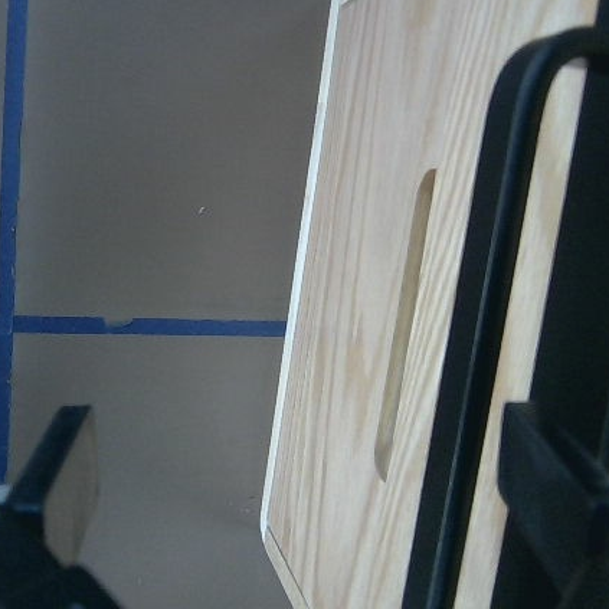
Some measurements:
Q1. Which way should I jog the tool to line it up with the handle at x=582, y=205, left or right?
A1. Right, that's it.

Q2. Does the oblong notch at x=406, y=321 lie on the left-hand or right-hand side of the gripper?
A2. Right, that's it.

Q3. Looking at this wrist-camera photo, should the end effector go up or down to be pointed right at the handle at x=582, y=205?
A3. That's a move up.

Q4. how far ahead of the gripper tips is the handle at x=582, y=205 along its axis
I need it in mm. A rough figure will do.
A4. 7 millimetres along the approach axis.

